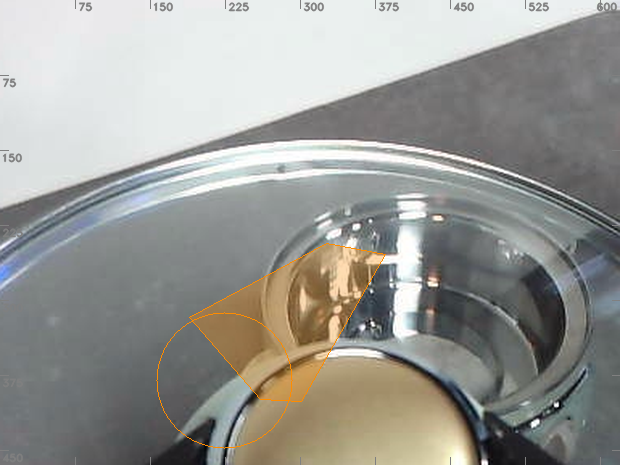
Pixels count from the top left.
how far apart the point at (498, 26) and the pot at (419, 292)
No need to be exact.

approx 66 centimeters

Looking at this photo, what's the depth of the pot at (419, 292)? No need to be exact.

Depth: 55 centimeters.

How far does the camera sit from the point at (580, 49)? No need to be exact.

Around 107 centimeters.

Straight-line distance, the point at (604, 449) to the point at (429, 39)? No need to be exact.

I get 65 centimeters.

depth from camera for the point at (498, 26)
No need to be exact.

Depth: 108 centimeters.

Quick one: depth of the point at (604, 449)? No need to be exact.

55 centimeters.

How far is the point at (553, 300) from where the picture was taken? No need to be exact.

Roughly 52 centimeters from the viewpoint.

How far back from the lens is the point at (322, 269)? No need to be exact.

Depth: 51 centimeters.

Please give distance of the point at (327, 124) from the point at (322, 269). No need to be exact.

It comes to 47 centimeters.

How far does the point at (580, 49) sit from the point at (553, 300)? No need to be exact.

I get 67 centimeters.

